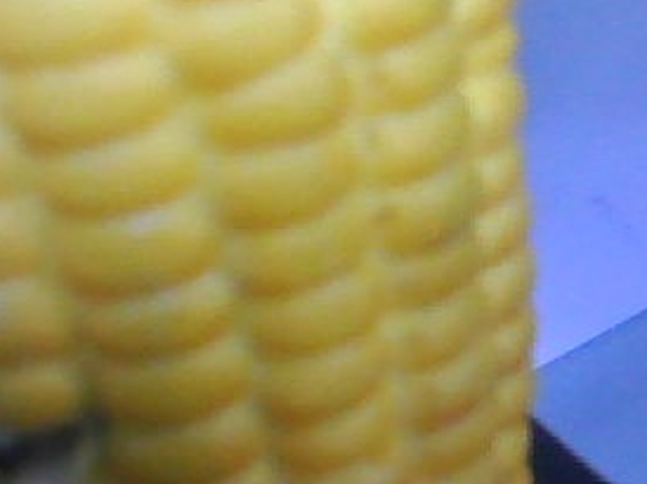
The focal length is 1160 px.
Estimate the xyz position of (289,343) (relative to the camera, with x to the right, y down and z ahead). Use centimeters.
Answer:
(-0.2, 0.6, 7.1)

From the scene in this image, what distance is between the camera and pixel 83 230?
0.065 m

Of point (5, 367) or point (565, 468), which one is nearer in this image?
point (5, 367)

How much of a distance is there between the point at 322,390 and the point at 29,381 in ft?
0.058

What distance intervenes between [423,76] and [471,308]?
1.6 centimetres

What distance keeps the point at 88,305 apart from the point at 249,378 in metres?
0.011

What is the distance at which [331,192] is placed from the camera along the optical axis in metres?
0.069

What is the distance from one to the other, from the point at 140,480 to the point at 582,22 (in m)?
0.725

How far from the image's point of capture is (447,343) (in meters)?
0.077

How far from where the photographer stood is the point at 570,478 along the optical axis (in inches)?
3.75

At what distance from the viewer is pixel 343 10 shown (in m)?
0.067

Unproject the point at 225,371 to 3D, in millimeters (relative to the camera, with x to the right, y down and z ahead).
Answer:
(-6, 8, 70)

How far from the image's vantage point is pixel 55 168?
0.211 ft

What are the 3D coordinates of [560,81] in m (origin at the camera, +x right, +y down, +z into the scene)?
(0.160, -0.109, 0.808)

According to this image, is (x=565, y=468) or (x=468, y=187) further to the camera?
(x=565, y=468)

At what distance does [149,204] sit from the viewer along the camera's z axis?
0.215 feet

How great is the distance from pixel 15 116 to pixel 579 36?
0.742m

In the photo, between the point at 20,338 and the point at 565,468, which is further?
the point at 565,468

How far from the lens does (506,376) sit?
0.082m

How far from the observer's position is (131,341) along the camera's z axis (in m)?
0.068
